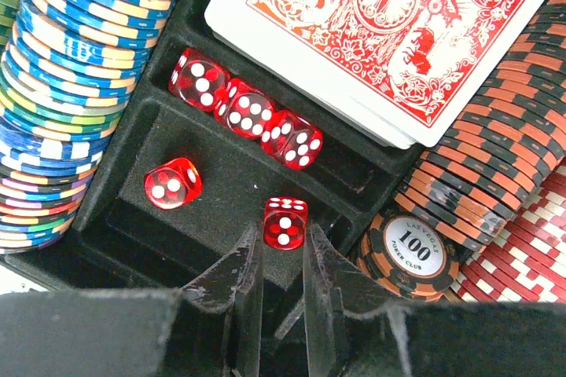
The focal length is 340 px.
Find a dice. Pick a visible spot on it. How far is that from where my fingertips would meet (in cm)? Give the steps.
Where the fingertips would meet: at (285, 227), depth: about 14.9 cm
Dice: at (199, 78), depth: about 12.2 cm
Ahead = object depth - fingertip depth = 12.2 - 14.9 = -2.7 cm
Right of the fingertips: about -3.1 cm
Down from the fingertips: about -5.6 cm
Distance = sqrt(ahead^2 + right^2 + down^2) = sqrt((-2.7)^2 + (-3.1)^2 + (-5.6)^2) = 6.9 cm
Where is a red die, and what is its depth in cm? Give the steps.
Position in the image: (174, 184)
Edges: (148, 197), (197, 172)
Apparent span = sqrt((197 - 148)^2 + (197 - 172)^2) = 55 px
Real span: about 2.2 cm
Depth = focal length * real span / apparent span = 340 * 2.2 / 55 = 13.6 cm
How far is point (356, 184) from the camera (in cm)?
15.0
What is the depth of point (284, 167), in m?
0.138
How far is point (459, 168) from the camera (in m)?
0.114
